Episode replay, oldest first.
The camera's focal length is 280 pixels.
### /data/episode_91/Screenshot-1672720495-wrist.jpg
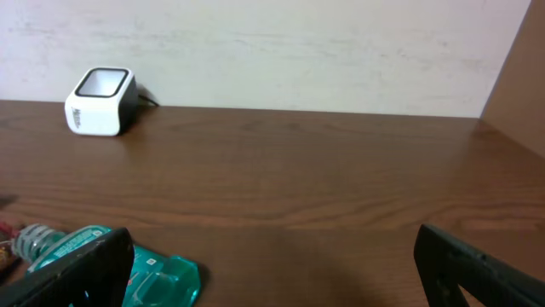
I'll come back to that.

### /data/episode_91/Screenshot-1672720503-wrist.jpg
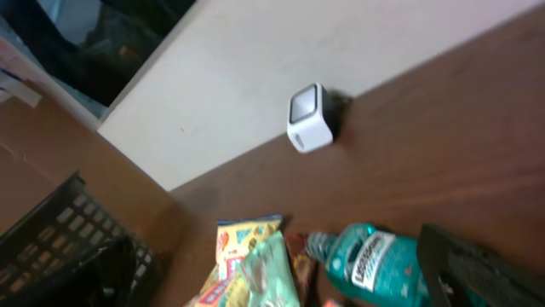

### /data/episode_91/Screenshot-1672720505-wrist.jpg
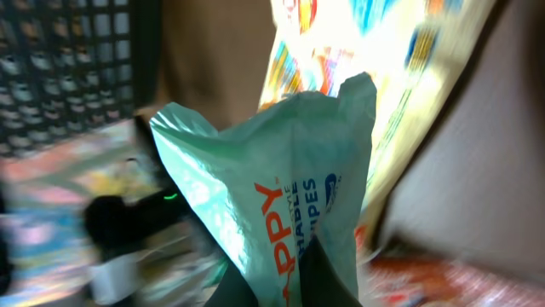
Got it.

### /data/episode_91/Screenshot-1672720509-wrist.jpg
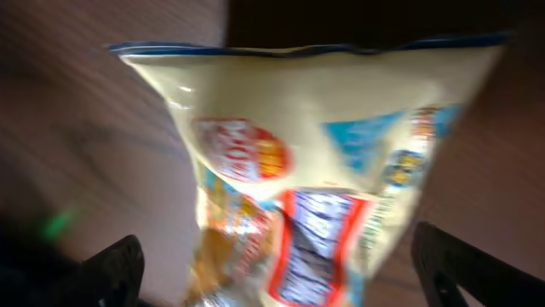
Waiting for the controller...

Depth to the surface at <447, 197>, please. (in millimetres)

151 mm

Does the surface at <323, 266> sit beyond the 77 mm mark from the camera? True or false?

True

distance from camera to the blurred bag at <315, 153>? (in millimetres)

128 mm

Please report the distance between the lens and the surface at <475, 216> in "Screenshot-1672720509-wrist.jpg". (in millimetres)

153 mm

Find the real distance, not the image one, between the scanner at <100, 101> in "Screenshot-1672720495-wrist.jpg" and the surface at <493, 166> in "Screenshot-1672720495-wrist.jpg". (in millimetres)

658 mm

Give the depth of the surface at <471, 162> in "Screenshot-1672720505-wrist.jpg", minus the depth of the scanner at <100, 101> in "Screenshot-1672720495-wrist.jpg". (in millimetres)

-300 mm

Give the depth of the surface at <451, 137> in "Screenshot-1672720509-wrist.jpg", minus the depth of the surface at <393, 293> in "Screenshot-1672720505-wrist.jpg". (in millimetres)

-80 mm

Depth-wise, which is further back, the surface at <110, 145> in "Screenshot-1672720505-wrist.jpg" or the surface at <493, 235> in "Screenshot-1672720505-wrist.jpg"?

The surface at <110, 145> in "Screenshot-1672720505-wrist.jpg"

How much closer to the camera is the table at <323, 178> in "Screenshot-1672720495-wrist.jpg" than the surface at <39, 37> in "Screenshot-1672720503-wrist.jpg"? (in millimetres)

451 mm

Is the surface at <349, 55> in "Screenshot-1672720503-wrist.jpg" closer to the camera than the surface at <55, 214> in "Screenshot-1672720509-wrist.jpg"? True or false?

False

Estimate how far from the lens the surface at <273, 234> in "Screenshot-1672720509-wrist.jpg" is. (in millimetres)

177 mm

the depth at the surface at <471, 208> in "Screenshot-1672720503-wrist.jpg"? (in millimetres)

263 mm

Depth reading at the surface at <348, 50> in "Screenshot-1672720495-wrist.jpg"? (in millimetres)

551 mm

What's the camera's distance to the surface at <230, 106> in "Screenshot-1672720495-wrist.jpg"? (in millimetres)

603 mm

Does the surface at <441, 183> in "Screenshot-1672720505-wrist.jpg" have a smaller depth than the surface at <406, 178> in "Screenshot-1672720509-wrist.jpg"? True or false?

False

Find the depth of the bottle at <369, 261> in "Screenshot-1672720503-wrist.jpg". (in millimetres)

254 mm

